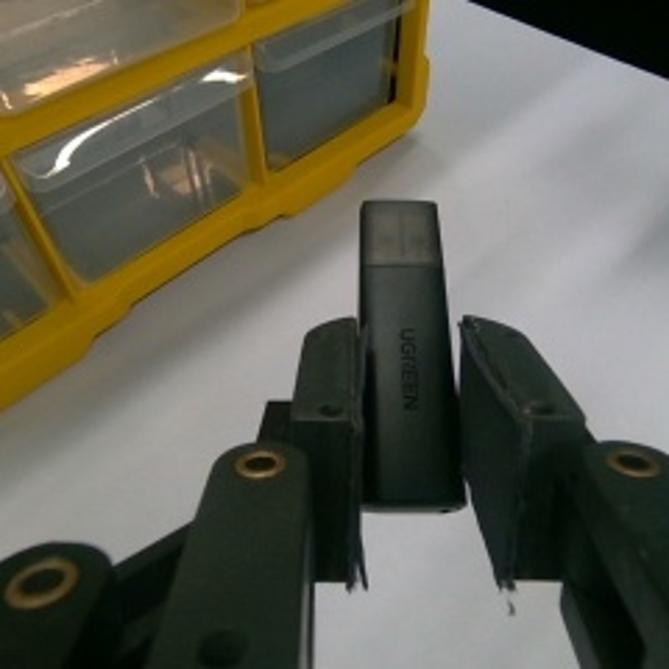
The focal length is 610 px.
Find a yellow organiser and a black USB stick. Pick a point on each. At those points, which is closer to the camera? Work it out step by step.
Yellow organiser: at (23, 149), depth ≈ 22.4 cm
Black USB stick: at (408, 391), depth ≈ 9.2 cm
Comparison: 9.2 < 22.4
Answer: black USB stick
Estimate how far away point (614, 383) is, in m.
0.295
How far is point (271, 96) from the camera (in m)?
0.313
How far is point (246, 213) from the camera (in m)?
0.333
